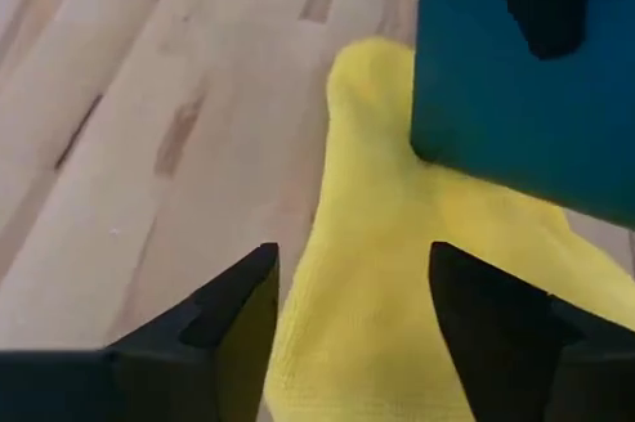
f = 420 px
Q1. Along the approach direction, how far must the gripper still advance to reach the yellow microfiber cloth at pixel [361, 359]? I need it in inches.
A1. The forward offset of the yellow microfiber cloth at pixel [361, 359] from the gripper's fingertips along the gripper's pointing direction is 0.6 inches.

Q2. Up or down in my own frame, to aim at the yellow microfiber cloth at pixel [361, 359]?
A2. Seen from the hand camera, aiming at the yellow microfiber cloth at pixel [361, 359] calls for a shift down.

